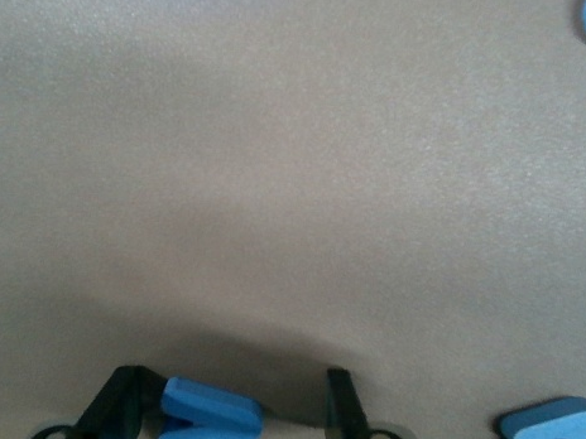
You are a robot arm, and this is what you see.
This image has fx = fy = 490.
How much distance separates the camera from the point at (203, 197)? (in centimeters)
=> about 14.0 centimeters
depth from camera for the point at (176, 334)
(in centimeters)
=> about 14.7 centimeters
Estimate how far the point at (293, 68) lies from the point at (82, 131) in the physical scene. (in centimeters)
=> about 6.2 centimeters
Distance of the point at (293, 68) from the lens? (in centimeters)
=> about 13.5 centimeters
